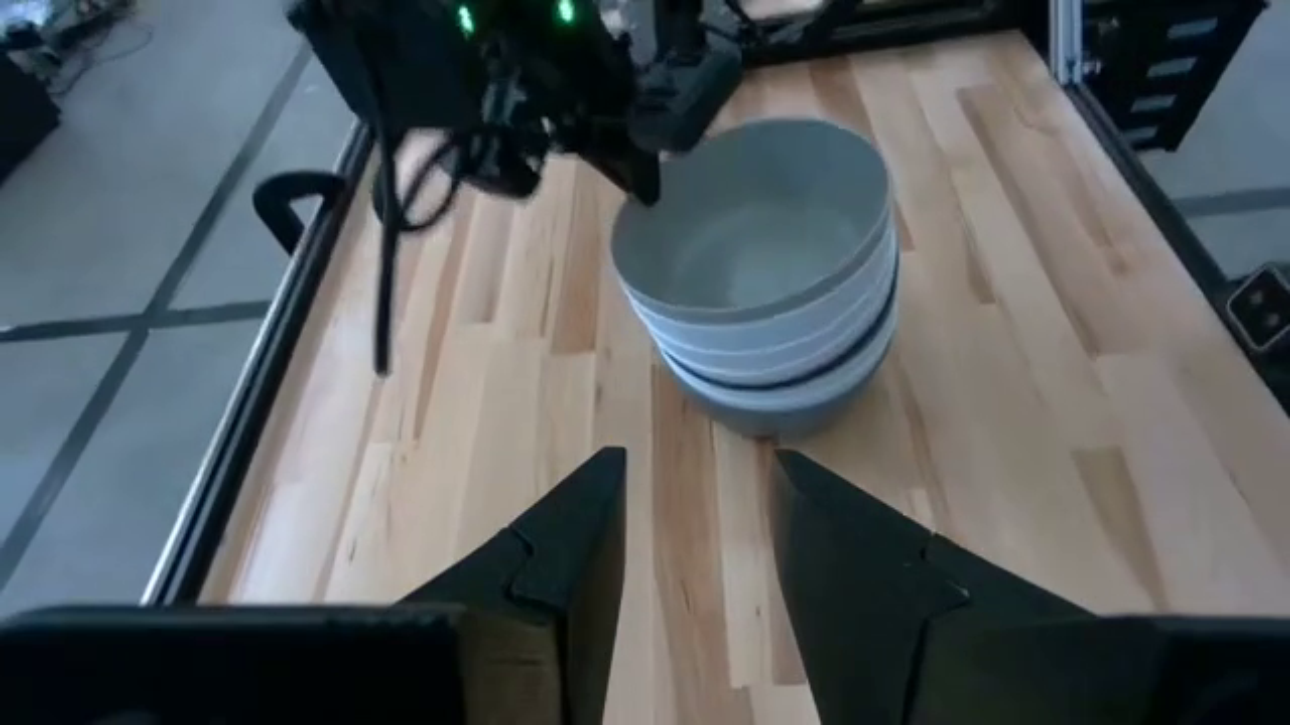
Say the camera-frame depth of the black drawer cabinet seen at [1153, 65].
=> 72.3 cm
